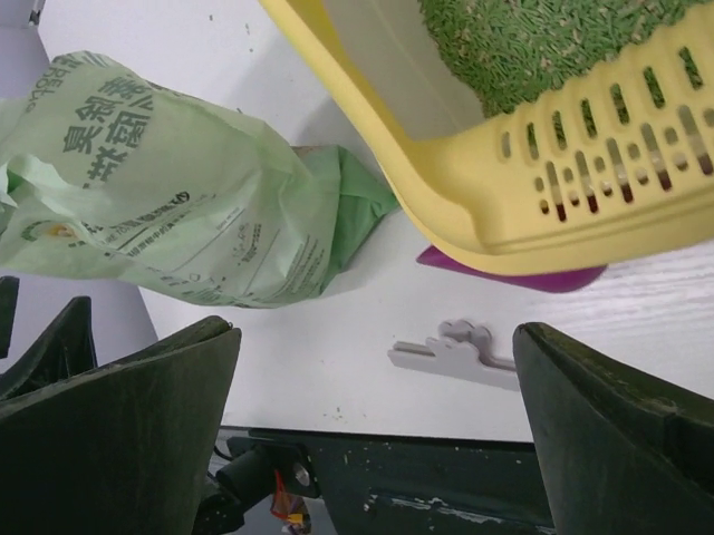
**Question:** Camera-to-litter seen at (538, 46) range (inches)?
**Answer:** 9.7in

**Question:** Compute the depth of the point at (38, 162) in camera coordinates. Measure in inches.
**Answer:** 9.7in

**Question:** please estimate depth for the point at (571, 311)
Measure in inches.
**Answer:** 11.7in

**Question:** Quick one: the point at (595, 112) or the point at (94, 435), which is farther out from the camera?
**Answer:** the point at (595, 112)

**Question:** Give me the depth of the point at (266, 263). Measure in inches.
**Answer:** 13.7in

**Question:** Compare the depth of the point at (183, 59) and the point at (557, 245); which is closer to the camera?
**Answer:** the point at (557, 245)

